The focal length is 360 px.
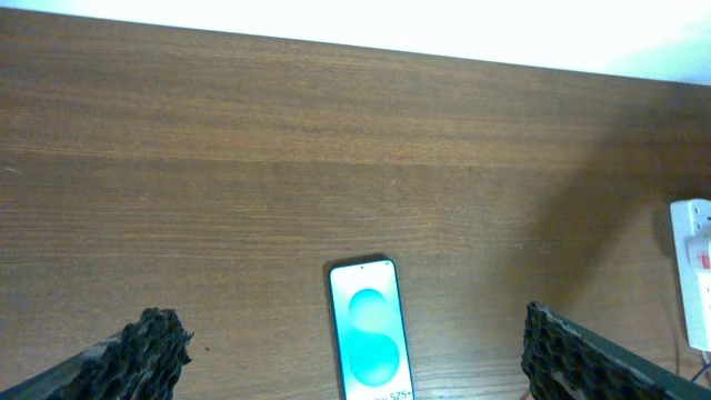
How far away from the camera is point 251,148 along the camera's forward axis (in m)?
0.39

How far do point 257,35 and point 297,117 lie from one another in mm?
107

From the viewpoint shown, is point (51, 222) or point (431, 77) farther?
point (431, 77)

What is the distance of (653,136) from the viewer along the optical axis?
543mm

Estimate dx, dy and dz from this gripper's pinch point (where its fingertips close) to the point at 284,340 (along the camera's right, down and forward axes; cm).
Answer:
(-7.3, 11.1, 27.8)

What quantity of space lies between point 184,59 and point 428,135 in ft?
0.95

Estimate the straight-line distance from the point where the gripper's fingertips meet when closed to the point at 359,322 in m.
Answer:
0.31

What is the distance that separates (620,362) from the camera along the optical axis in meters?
0.07

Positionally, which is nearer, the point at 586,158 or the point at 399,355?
the point at 399,355

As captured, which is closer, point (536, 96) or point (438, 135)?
point (438, 135)

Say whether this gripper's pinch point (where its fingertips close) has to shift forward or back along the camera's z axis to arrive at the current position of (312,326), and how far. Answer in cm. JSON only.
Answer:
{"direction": "forward", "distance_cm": 28.6}

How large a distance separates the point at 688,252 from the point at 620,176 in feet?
0.46

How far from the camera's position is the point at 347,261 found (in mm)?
400

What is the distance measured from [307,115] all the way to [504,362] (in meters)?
0.37

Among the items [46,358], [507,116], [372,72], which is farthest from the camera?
[507,116]

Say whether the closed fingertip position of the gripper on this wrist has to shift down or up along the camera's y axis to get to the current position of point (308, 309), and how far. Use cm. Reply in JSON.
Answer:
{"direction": "down", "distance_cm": 8.2}

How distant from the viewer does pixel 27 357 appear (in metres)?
0.32

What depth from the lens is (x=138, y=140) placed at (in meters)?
0.37

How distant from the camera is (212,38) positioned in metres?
0.40

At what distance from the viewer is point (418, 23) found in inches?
15.99

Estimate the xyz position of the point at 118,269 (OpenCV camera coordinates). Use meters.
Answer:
(-0.231, 0.066, 0.346)

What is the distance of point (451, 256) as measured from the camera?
43.2 cm

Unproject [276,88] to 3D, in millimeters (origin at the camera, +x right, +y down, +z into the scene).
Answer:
(-92, -128, 411)

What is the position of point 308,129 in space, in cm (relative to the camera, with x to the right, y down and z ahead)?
(-5.5, -8.1, 41.3)

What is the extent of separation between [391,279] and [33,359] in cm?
34.2

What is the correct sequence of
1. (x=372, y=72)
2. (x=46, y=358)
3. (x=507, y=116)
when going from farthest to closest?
(x=507, y=116)
(x=372, y=72)
(x=46, y=358)

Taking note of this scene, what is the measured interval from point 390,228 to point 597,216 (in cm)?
30.2
